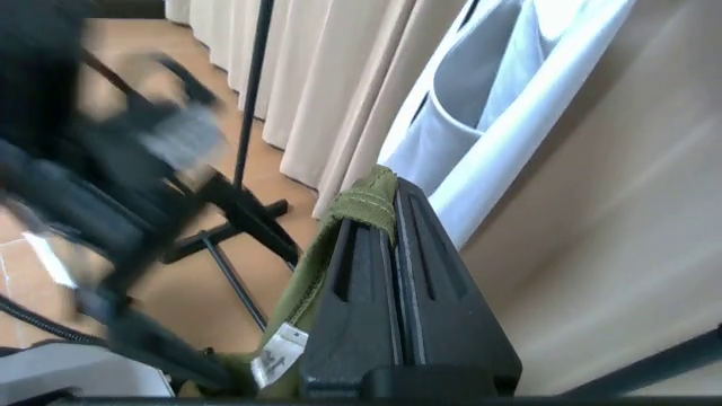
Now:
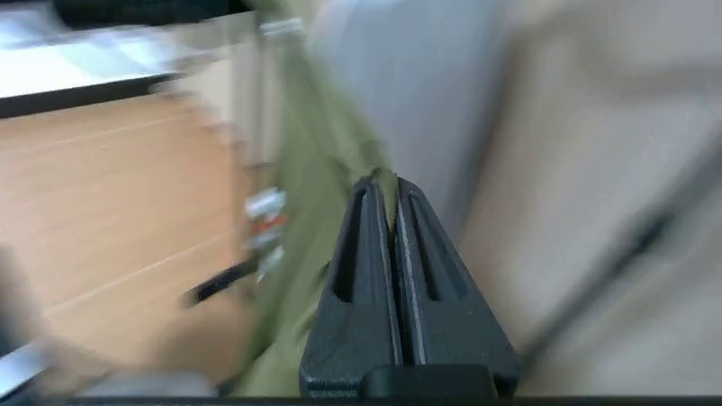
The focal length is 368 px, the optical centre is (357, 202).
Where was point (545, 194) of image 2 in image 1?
[596, 208]
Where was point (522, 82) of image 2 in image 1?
[607, 69]
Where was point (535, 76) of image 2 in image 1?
[627, 63]
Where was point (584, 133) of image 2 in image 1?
[672, 145]
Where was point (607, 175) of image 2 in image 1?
[687, 200]
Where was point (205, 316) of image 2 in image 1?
[174, 278]
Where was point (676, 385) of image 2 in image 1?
out of view
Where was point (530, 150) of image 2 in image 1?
[593, 154]
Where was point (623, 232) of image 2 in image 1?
[684, 270]
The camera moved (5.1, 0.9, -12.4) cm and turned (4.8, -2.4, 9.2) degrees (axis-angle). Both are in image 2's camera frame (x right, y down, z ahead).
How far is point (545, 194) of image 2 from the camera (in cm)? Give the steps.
Same point in image 1: (596, 208)
Lens distortion: small
Without the rotation = (596, 208) rotated by (-4.8, 2.4, -9.2) degrees = (619, 199)
Parallax in x = 619 − 545 = 74 px
Pixels from centre = 619 − 357 = 262 px
Depth = (focal length × move right − pixels from centre × move ahead) ÷ parallax = (368 × 5.1 − 262 × (-12.4)) ÷ 74 = (1876.8 − (-3248.8)) ÷ 74 = 5125.6 ÷ 74 = 69.3 cm
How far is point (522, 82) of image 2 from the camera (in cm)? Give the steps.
Same point in image 1: (607, 69)
Lens distortion: small
Without the rotation = (607, 69) rotated by (-4.8, 2.4, -9.2) degrees = (600, 61)
Parallax in x = 600 − 522 = 78 px
Pixels from centre = 600 − 357 = 243 px
Depth = (focal length × move right − pixels from centre × move ahead) ÷ parallax = (368 × 5.1 − 243 × (-12.4)) ÷ 78 = (1876.8 − (-3013.2)) ÷ 78 = 4890 ÷ 78 = 62.7 cm
